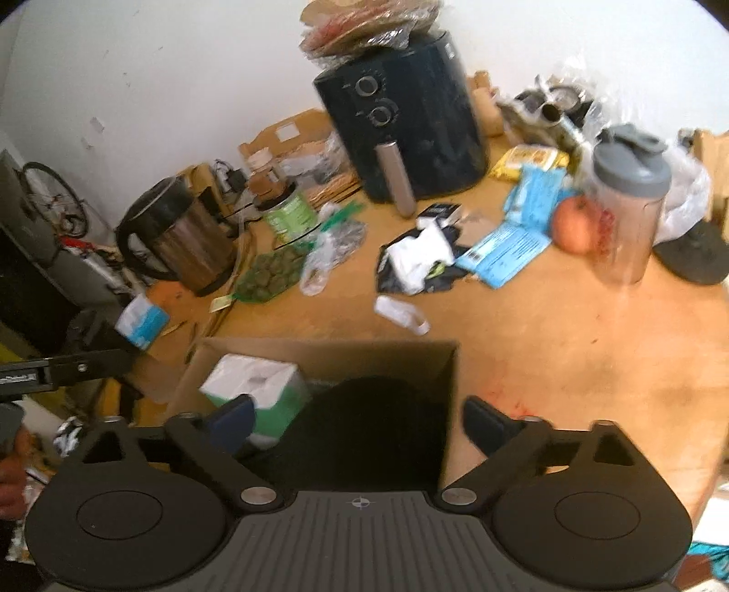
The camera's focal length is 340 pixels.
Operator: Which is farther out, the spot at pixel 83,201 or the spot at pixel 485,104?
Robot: The spot at pixel 83,201.
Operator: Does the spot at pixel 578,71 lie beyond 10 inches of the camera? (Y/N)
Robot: Y.
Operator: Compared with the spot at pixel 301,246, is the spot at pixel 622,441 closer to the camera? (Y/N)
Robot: Y.
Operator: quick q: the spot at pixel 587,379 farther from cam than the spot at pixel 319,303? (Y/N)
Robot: N.
